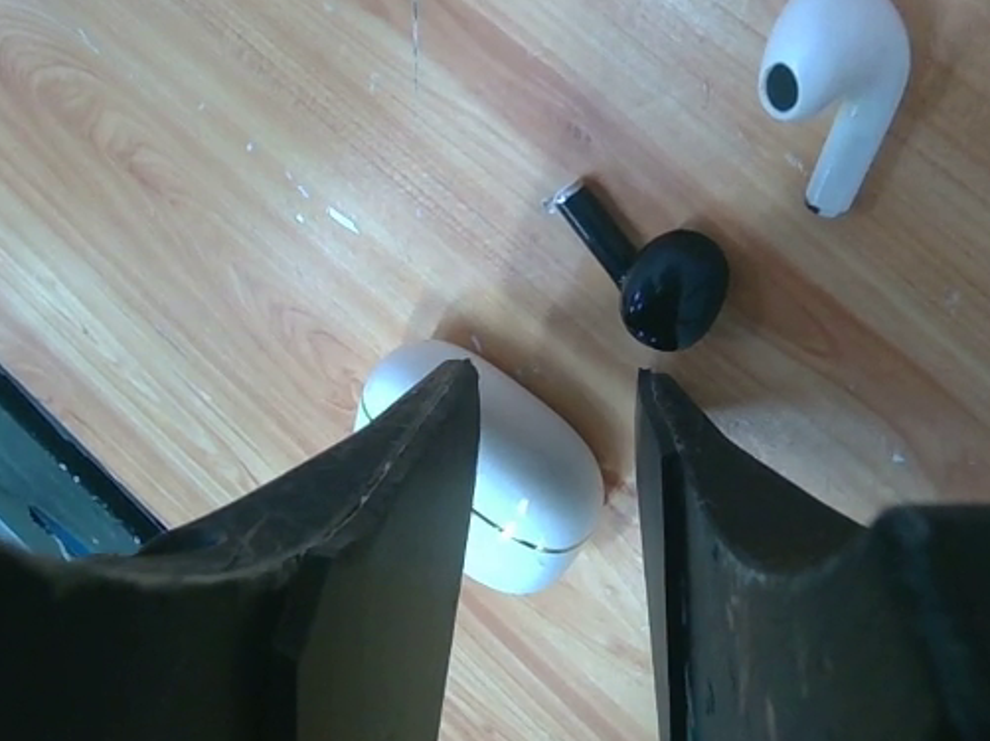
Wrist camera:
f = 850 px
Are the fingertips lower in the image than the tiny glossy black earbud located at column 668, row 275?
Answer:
Yes.
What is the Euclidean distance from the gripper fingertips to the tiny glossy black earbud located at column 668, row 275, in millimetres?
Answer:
Distance from the claw tips to the tiny glossy black earbud located at column 668, row 275 is estimated at 34 mm.
